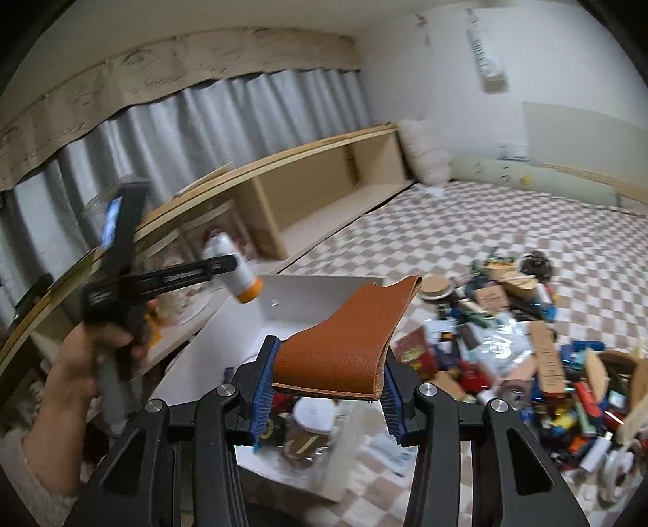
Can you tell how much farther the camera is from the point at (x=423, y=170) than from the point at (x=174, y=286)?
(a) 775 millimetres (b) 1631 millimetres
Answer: (a)
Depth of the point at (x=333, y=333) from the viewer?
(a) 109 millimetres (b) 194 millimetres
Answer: (a)
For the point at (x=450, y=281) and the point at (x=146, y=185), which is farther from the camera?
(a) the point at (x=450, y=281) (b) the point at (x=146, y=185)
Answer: (a)
